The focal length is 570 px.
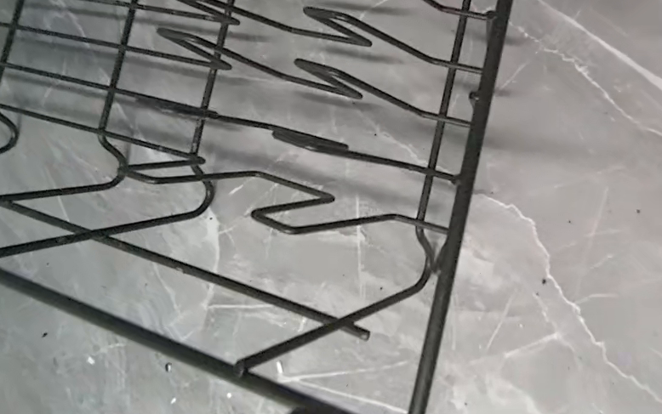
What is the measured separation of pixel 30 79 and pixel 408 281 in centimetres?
32.7

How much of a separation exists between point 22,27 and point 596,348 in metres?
0.454

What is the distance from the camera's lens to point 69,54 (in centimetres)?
46.2

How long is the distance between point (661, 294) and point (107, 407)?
0.331m

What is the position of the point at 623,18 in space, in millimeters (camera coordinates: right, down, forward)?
(140, -85, 245)

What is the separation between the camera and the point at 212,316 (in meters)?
0.378

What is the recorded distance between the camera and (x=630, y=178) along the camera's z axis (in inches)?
9.56

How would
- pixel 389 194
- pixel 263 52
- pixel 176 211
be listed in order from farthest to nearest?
pixel 176 211 > pixel 263 52 > pixel 389 194

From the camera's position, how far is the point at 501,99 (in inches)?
10.97

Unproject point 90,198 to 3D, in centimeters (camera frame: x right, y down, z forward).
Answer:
(-14.6, -1.0, 43.9)

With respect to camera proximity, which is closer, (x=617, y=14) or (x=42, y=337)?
(x=617, y=14)

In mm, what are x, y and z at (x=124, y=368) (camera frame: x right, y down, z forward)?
(-113, 86, 412)

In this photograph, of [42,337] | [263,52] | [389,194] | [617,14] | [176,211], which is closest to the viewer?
[617,14]

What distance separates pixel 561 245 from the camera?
0.261 m

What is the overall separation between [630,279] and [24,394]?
0.387m

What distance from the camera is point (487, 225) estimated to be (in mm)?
282

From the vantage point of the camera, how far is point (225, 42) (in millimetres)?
383

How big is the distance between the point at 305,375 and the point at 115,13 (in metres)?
0.269

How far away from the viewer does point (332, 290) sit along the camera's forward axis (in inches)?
13.08

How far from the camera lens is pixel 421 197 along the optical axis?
29.9cm

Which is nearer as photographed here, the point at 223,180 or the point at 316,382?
the point at 316,382

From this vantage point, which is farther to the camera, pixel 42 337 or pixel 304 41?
pixel 42 337

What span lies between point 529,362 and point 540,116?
0.365ft
